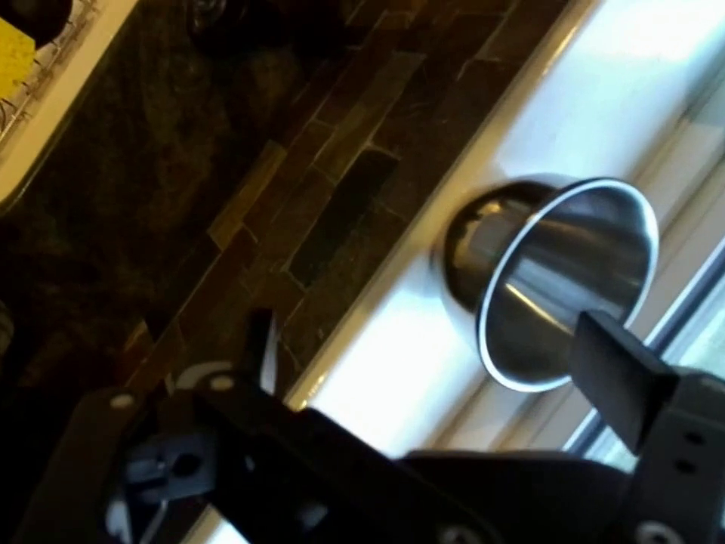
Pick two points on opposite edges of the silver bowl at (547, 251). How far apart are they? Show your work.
Actual size ≈ 8.2 cm
Opposite edges: (468, 339), (629, 185)
Size in the image = √((629 − 468)² + (339 − 185)²) = 223 px
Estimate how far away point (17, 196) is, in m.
0.430
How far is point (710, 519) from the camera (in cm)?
7.2
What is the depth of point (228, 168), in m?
0.483
